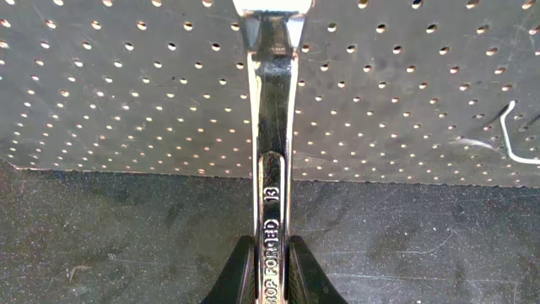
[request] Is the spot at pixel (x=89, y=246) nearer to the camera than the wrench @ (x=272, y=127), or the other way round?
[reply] wrench @ (x=272, y=127)
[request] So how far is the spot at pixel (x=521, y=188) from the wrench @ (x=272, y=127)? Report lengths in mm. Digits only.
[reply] 326
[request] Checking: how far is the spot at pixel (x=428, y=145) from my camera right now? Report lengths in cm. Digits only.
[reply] 22
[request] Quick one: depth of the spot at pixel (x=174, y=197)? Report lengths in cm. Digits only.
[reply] 28
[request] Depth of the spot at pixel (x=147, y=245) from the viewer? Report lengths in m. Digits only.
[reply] 0.26
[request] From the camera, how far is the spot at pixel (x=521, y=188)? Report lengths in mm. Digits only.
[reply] 273
